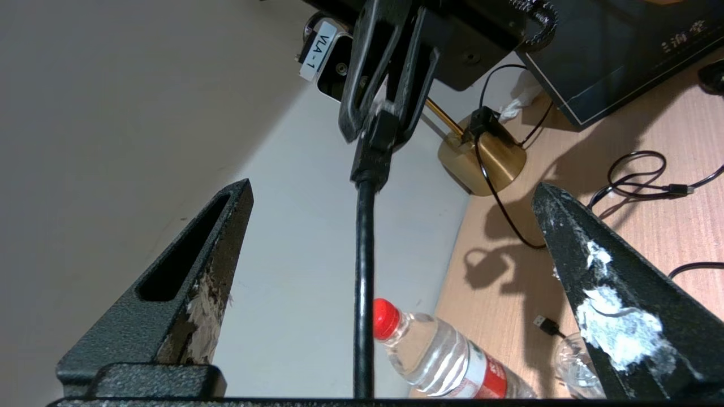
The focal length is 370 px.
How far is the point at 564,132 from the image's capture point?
0.63 m

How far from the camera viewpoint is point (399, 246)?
594 millimetres

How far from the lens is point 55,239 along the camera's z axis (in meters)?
0.34

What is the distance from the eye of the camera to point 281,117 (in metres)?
0.52

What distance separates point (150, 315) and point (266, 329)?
38.7cm

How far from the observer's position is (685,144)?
43.2cm

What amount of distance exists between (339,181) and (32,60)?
36.6cm

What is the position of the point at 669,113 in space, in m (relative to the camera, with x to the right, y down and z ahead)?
(0.408, -0.125, 0.478)

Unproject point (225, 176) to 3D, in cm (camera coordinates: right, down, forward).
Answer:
(-16.6, -4.0, 45.3)

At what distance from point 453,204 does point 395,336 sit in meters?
0.44

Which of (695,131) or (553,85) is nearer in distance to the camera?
(695,131)

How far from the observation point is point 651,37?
0.49 m

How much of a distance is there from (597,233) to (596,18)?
0.54 m

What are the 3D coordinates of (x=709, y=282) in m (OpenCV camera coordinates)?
(0.316, 0.068, 0.329)

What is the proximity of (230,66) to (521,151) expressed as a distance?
1.655 feet

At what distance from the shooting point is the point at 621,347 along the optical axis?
8.0cm

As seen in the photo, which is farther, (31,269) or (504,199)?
(504,199)

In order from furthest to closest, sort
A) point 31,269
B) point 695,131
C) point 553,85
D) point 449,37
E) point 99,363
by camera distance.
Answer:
point 553,85
point 695,131
point 31,269
point 449,37
point 99,363

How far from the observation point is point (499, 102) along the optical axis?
843 millimetres

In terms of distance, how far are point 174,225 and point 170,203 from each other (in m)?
0.03

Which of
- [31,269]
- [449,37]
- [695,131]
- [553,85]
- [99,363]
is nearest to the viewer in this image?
[99,363]

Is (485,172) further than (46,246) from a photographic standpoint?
Yes

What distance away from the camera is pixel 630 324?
7.8 centimetres
